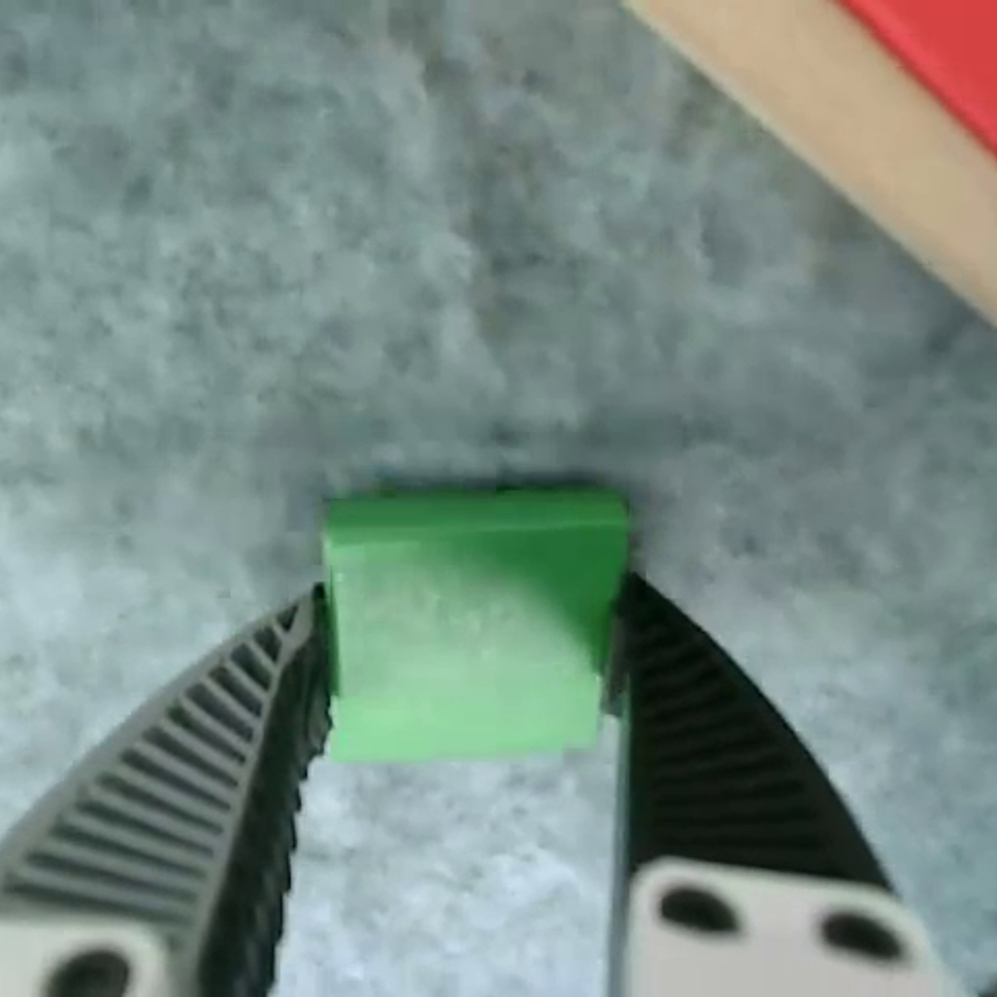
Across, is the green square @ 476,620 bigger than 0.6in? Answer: Yes.
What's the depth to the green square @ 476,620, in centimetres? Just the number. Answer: 11.5
